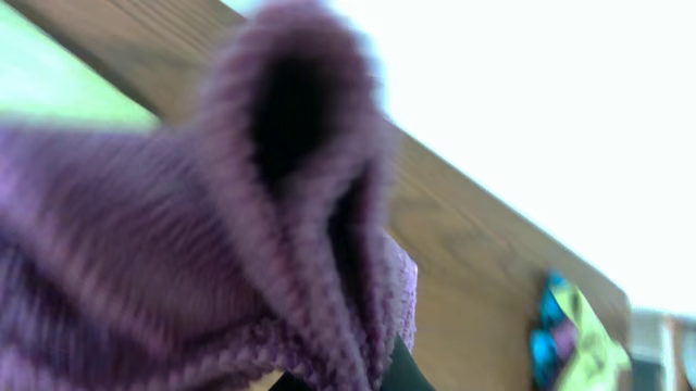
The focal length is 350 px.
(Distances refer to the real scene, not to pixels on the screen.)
How far are the point at column 191, row 219 and the point at column 145, row 24 from each other?

About 26.6 cm apart.

Range to the point at column 145, row 24?

Its depth is about 27.3 cm.

Quick one: the point at column 506, row 73 or the point at column 473, row 214, which is farther out from the camera?

The more distant is the point at column 473, row 214.

Compute the depth of the point at column 624, row 327 in camera coordinates.

The camera is 79.0 cm from the point at column 624, row 327.

